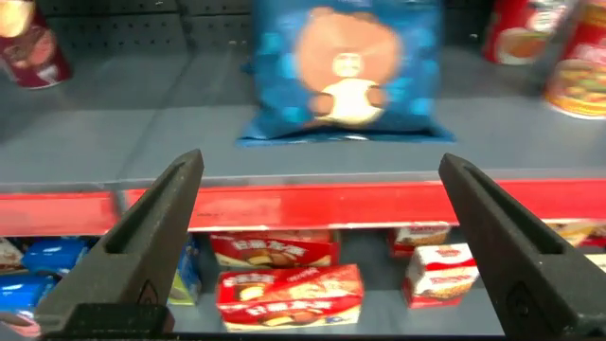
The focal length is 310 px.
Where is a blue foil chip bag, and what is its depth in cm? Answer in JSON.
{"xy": [346, 61], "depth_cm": 28.3}
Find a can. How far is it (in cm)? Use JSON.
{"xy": [36, 66], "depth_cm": 39.2}
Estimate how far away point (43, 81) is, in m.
0.405
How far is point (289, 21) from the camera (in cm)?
27.3
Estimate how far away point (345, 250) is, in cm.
67.7
